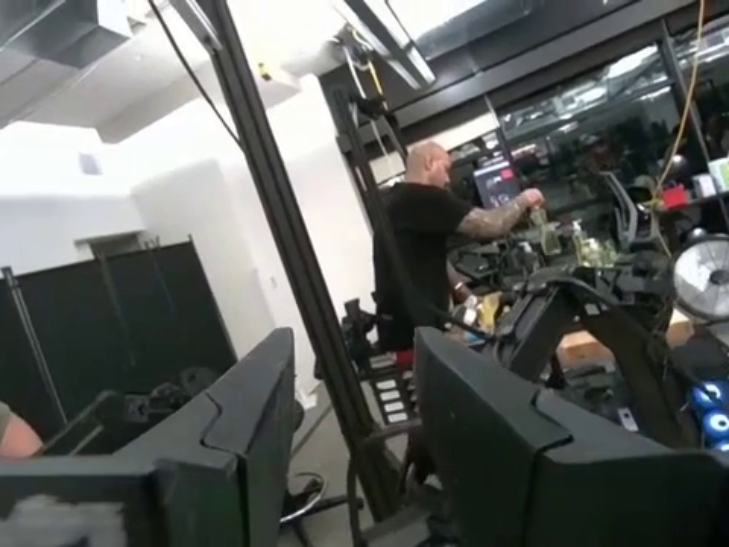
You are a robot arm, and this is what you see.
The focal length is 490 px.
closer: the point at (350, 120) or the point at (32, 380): The point at (350, 120)
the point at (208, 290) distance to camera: 3.7 m
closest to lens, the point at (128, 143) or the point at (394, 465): The point at (394, 465)
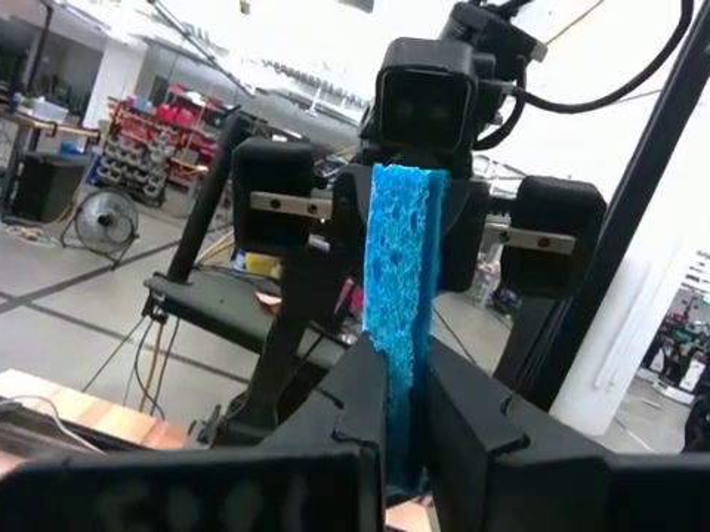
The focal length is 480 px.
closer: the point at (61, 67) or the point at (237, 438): The point at (237, 438)
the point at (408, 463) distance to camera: 0.1 m
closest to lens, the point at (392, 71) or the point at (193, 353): The point at (392, 71)
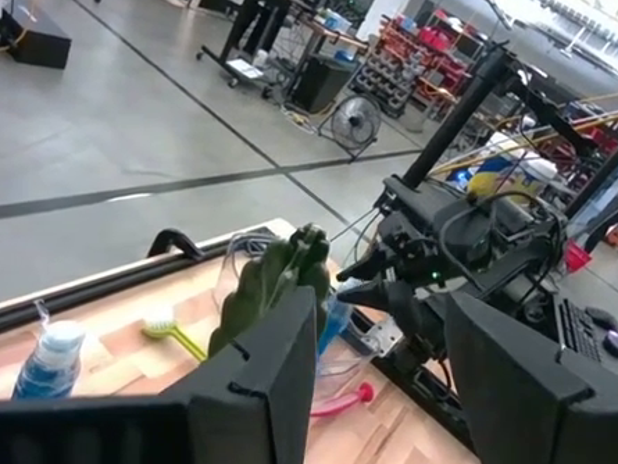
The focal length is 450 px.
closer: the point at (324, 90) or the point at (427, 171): The point at (427, 171)
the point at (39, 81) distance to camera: 2.7 m
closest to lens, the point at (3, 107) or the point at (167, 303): The point at (167, 303)
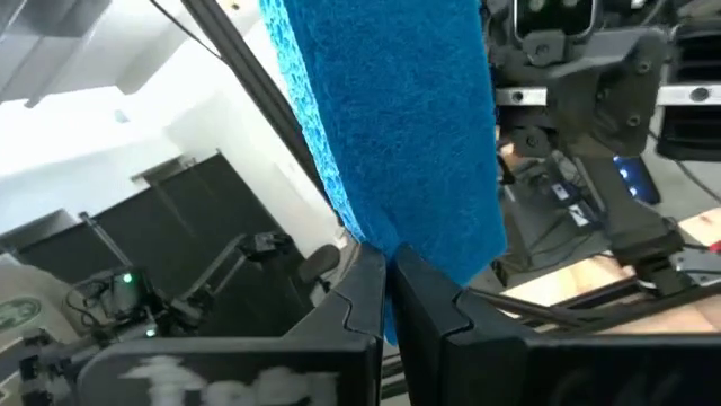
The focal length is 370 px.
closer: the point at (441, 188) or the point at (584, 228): The point at (441, 188)
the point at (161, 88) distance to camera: 3.7 m
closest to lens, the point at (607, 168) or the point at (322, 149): The point at (322, 149)
